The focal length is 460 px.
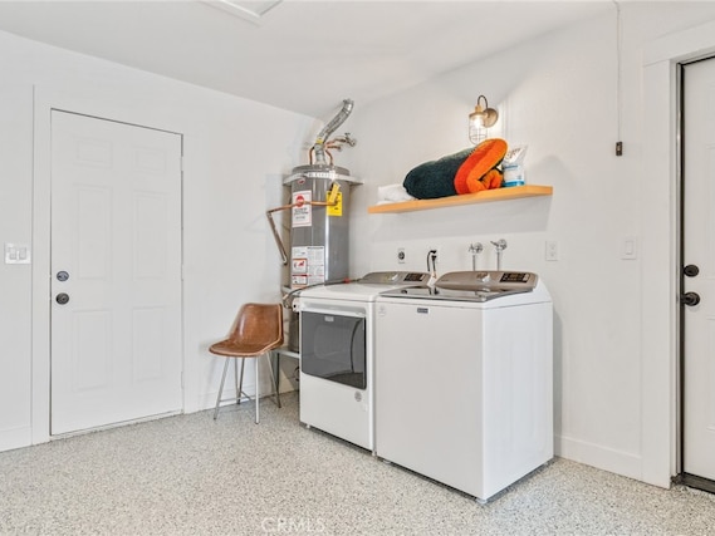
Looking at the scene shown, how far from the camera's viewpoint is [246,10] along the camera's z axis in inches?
91.7

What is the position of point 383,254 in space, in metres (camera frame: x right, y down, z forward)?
(0.20, -0.10, 3.42)

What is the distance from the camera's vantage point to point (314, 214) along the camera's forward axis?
11.3 ft

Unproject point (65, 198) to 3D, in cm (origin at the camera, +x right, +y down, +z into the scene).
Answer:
(-178, -42, 277)

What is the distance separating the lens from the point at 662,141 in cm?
213

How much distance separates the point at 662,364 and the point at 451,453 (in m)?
1.07

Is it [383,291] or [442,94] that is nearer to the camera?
[383,291]

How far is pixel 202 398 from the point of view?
3334 mm

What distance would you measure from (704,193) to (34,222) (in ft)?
11.6

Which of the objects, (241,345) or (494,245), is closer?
(494,245)

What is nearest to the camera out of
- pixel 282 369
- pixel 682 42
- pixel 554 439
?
pixel 682 42

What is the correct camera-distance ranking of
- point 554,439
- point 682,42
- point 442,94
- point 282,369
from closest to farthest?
point 682,42, point 554,439, point 442,94, point 282,369

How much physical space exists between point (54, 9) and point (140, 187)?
3.53ft

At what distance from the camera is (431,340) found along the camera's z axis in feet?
7.11

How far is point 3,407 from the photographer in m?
2.56

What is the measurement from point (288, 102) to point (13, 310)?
7.70ft

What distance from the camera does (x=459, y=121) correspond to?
9.76 ft

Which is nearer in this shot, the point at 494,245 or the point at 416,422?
the point at 416,422

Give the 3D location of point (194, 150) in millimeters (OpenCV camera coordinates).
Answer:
(-1185, -856, 3297)

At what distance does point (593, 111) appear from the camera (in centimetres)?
236

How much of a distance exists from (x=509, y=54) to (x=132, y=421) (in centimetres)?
333

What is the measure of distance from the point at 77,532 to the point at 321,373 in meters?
1.39

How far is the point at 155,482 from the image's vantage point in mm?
2192
